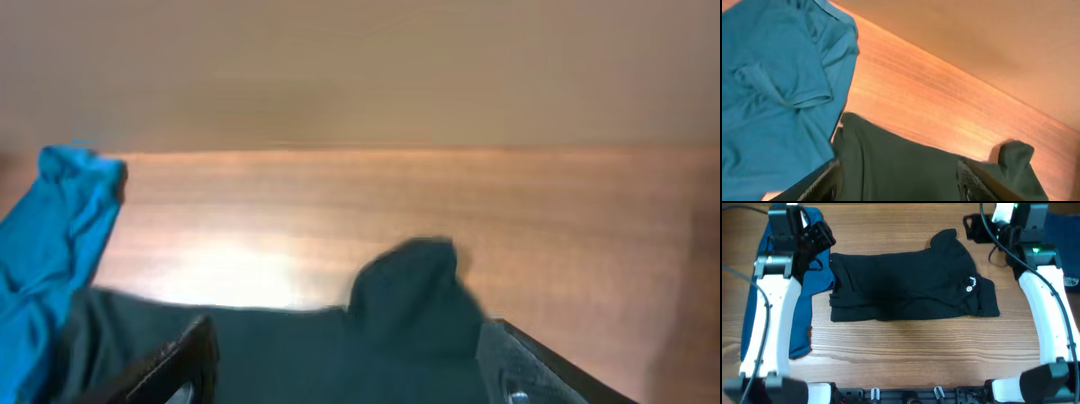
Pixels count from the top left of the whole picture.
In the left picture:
Give me the side offset to the black cloth at (x=406, y=320), measured from the fingertips. From here, 4.9 cm to the right.
How far forward of the tool tip is the black cloth at (x=406, y=320), along the tool axis? 20.9 cm forward.
